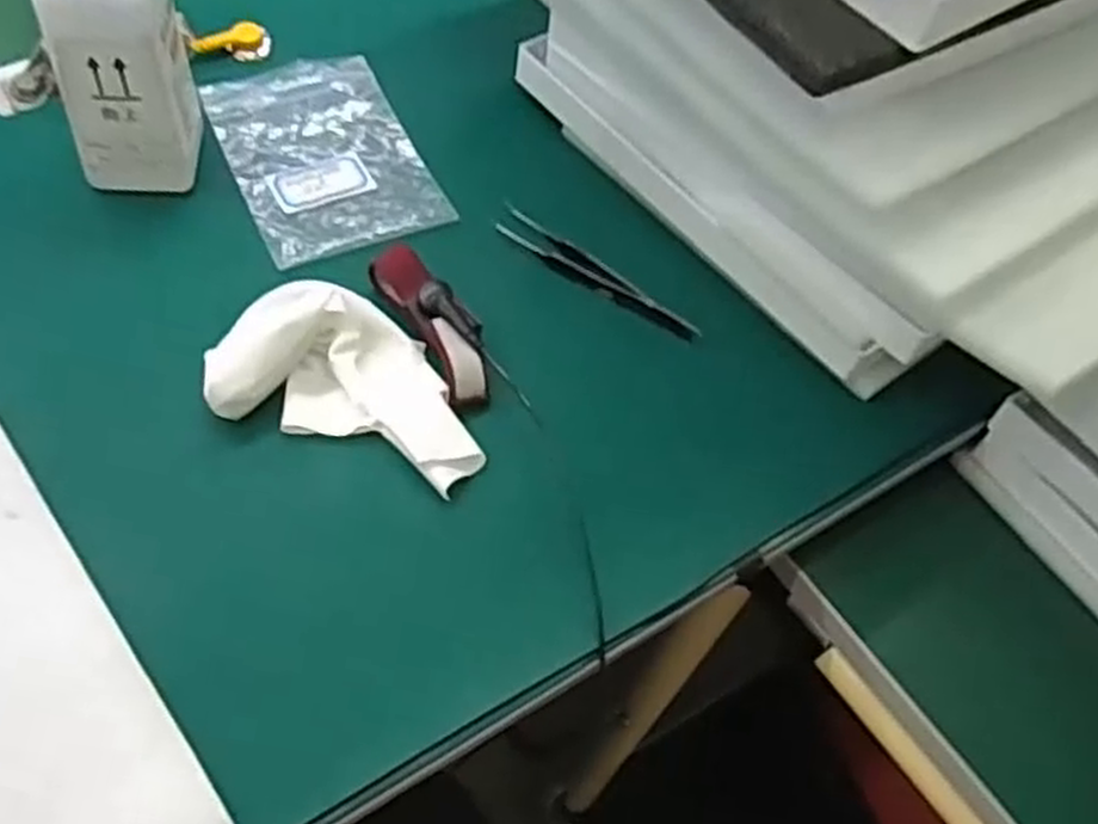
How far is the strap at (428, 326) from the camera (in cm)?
43.1
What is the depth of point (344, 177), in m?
0.482
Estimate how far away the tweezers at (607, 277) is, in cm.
46.1
